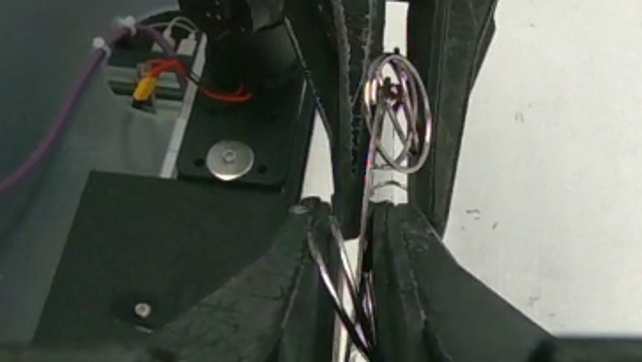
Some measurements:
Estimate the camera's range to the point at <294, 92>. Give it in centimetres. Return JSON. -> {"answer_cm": 51.8}
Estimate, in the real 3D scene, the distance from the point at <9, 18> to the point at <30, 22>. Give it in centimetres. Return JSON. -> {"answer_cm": 1.6}
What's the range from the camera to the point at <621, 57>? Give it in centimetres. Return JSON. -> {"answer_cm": 54.2}
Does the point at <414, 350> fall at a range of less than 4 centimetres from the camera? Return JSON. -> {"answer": false}
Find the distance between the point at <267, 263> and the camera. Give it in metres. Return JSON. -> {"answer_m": 0.109}
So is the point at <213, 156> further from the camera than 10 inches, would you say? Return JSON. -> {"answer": true}
